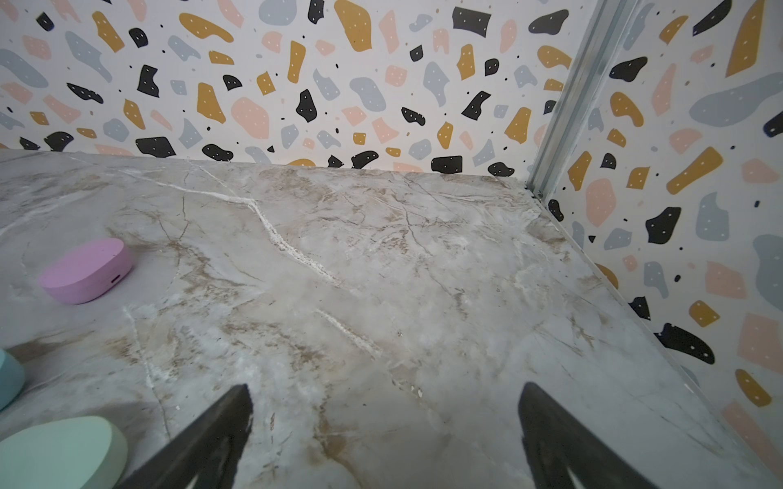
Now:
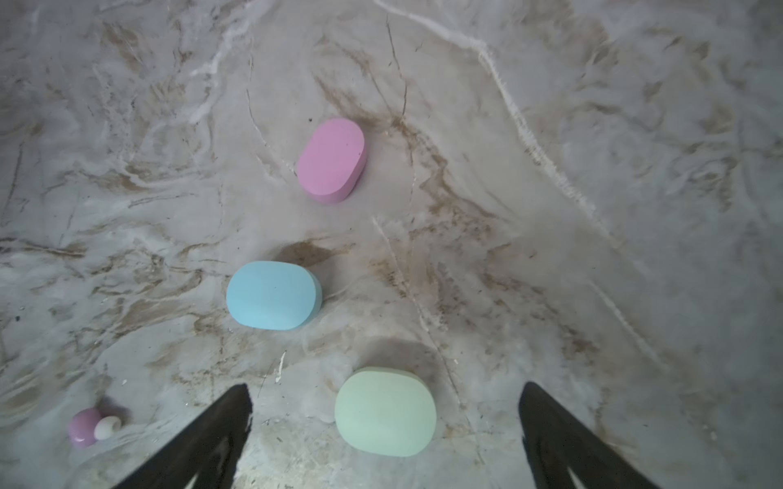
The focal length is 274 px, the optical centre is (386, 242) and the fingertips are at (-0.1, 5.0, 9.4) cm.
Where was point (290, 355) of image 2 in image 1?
out of view
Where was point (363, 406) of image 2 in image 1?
out of view
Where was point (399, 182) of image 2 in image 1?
[162, 278]
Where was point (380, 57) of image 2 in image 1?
[171, 212]
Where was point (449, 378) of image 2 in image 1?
[164, 427]
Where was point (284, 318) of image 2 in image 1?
out of view
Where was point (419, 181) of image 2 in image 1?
[181, 275]
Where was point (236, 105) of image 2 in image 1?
[8, 253]
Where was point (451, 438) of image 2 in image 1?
out of view
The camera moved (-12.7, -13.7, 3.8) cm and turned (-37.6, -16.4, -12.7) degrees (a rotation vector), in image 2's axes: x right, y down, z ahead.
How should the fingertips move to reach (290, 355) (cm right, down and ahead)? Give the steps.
Match in image 1: out of view, so can't triangulate
Depth by eye ≈ 19.1 cm
Right of the camera ≈ -6.6 cm
Down from the camera ≈ 7.4 cm
From the fingertips = (right, down, depth) - fingertips = (-6.6, 7.4, 19.1) - (-0.1, 5.0, 9.4) = (-6.5, 2.4, 9.7) cm
Between the fingers? no
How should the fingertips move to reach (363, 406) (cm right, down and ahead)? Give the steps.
Match in image 1: out of view, so can't triangulate
Depth by eye ≈ 16.2 cm
Right of the camera ≈ -1.3 cm
Down from the camera ≈ 9.1 cm
From the fingertips = (right, down, depth) - fingertips = (-1.3, 9.1, 16.2) - (-0.1, 5.0, 9.4) = (-1.2, 4.1, 6.8) cm
Between the fingers? no
